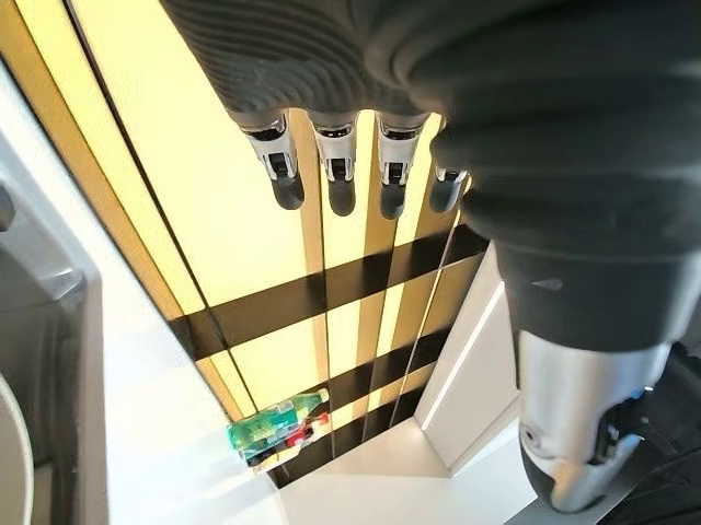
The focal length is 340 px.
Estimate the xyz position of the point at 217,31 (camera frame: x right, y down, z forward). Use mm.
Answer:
(-29, -51, 70)

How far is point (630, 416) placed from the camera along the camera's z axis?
7.7 centimetres

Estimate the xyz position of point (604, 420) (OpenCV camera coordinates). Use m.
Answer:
(0.057, 0.032, 0.079)

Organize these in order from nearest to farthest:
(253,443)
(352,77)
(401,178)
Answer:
(352,77) → (401,178) → (253,443)

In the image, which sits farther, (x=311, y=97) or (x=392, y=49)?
(x=311, y=97)

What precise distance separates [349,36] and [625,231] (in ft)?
0.194

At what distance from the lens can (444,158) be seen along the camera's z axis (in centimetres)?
6.9

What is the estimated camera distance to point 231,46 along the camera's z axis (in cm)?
7.4

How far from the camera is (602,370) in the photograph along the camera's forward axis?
7.1cm

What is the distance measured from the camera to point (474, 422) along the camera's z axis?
125.7 centimetres

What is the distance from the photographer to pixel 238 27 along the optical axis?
0.069 m

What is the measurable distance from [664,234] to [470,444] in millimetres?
1472

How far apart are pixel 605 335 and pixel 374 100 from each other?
0.241ft

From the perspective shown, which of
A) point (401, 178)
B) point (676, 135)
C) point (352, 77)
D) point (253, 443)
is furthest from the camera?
point (253, 443)

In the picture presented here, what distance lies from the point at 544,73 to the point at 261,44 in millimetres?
56

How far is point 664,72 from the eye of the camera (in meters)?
0.043

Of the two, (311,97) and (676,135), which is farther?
(311,97)

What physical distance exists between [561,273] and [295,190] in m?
0.132

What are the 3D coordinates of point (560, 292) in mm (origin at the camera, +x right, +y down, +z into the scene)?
(39, 2, 66)

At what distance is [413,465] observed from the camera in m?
1.546

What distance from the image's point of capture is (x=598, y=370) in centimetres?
7.1

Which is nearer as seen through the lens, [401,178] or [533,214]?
[533,214]
